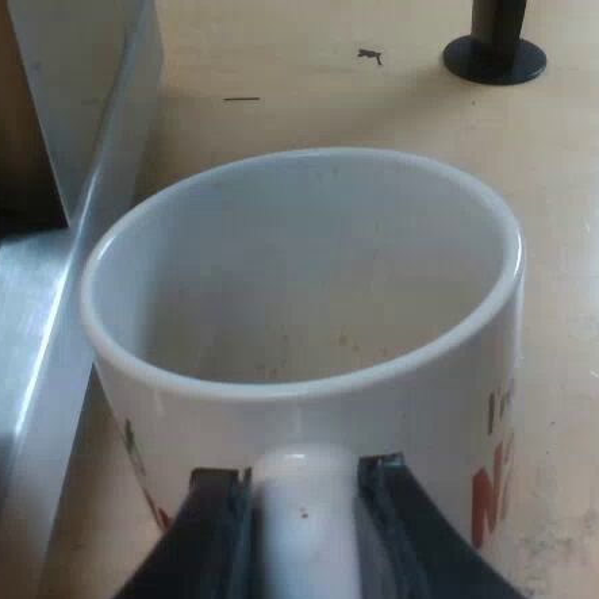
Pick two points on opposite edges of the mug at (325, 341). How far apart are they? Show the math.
Physical size: about 8.1 cm
Opposite edges: (84, 325), (517, 355)
Size in the image = sqrt((517 - 84)^2 + (355 - 325)^2) = 434 px
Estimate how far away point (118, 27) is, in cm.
30.3
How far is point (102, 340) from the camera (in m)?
0.145
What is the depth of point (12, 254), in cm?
22.7
